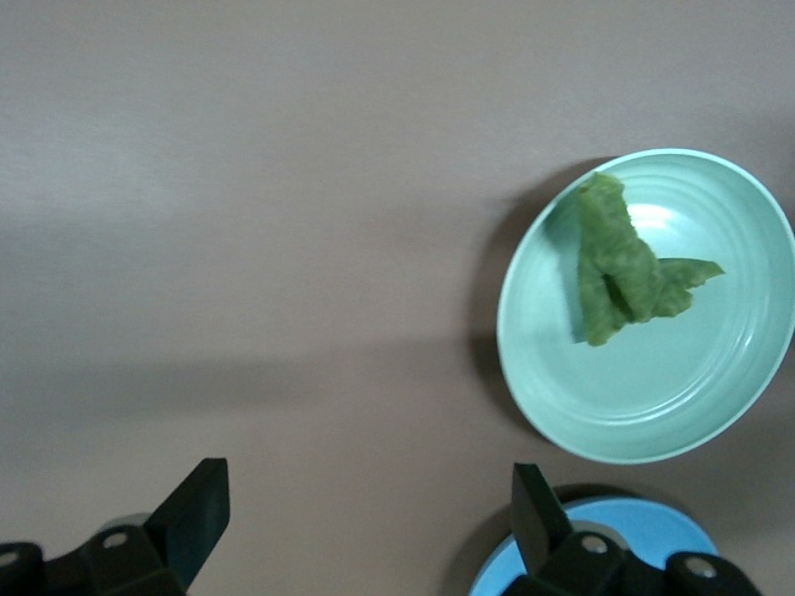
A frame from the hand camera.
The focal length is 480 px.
In the pointing direction, the distance still to close between the jaws and the wrinkly green lettuce is 0.13m.
The gripper is lined up with the wrinkly green lettuce once it moves 0.14m right and 0.06m up.
Relative to the jaws, the side-to-side position of the mint green plate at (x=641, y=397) is 0.17m right.
Depth-wise, along the approach, the mint green plate lies in front of the fingers by 0.16m.
